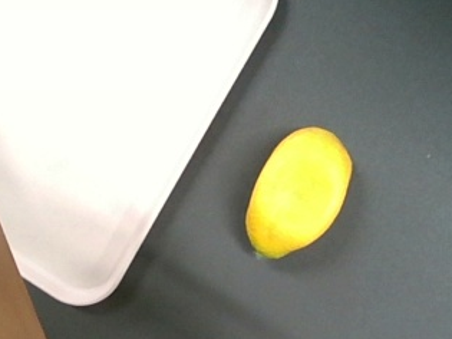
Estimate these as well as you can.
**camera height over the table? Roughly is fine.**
38 centimeters

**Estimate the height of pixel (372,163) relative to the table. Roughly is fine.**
0 centimeters

